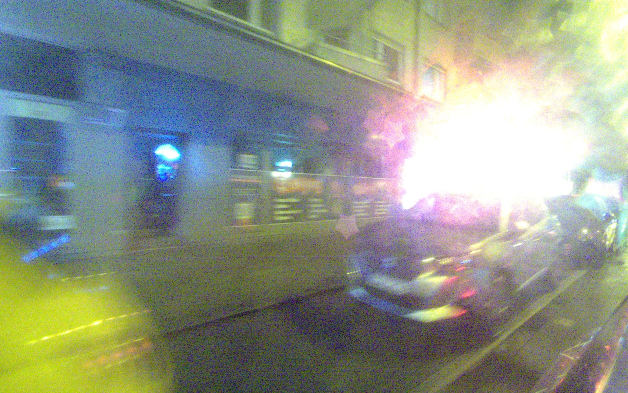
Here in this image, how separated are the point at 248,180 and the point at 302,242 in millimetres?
1908

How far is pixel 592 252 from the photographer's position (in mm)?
6536

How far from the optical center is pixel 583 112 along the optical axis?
153 feet

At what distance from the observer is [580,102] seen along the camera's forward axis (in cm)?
4544

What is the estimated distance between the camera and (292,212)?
27.6 feet

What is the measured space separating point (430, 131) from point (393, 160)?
97.2 inches

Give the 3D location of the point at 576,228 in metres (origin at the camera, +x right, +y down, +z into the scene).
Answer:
(5.52, 0.71, 6.72)

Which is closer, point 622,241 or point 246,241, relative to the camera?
point 246,241

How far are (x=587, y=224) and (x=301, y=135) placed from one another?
654cm

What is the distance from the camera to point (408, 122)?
440 inches

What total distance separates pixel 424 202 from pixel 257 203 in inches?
157

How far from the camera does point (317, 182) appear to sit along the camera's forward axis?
29.2ft

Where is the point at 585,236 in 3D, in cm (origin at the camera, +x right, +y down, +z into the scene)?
(566, 86, 667)

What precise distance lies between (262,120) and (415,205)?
429 centimetres

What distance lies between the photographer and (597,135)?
50484 millimetres

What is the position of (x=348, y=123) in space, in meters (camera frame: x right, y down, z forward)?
(1.14, -1.96, 9.62)

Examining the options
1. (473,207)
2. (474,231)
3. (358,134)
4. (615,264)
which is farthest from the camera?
(358,134)

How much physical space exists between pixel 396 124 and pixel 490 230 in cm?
798

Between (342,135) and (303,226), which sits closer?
(303,226)

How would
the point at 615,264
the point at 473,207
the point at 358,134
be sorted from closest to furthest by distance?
1. the point at 473,207
2. the point at 615,264
3. the point at 358,134

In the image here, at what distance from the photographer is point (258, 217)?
7725 mm

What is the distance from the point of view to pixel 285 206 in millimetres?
8220

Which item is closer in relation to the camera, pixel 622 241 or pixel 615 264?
pixel 615 264
